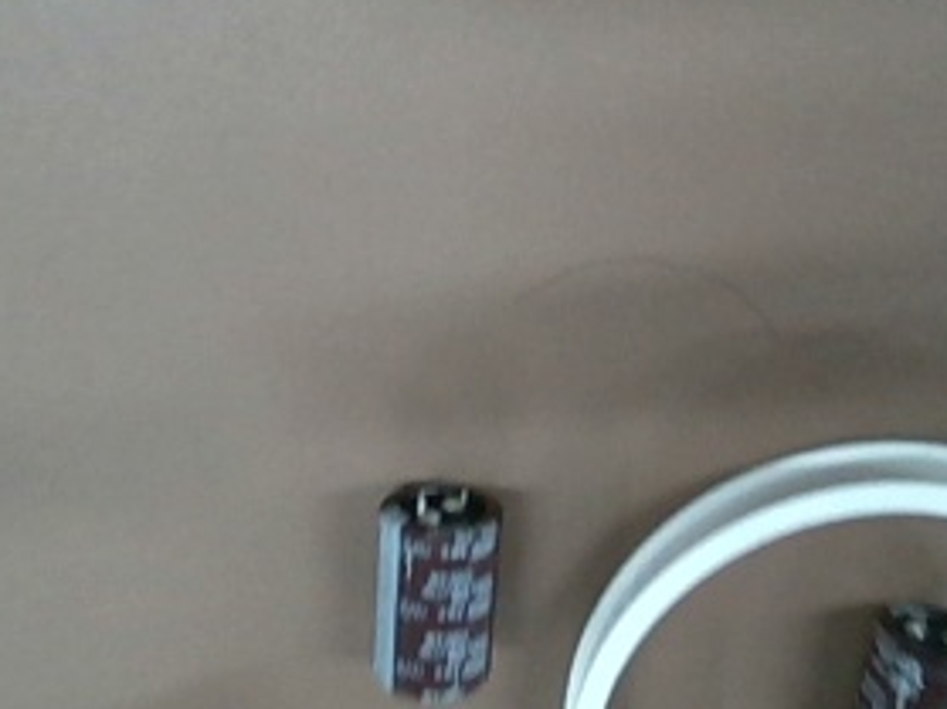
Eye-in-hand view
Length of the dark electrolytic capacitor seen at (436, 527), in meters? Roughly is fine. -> Approximately 0.05 meters
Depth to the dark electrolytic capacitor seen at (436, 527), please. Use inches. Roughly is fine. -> Approximately 12 inches
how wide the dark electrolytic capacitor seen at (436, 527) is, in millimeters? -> Approximately 28 millimeters
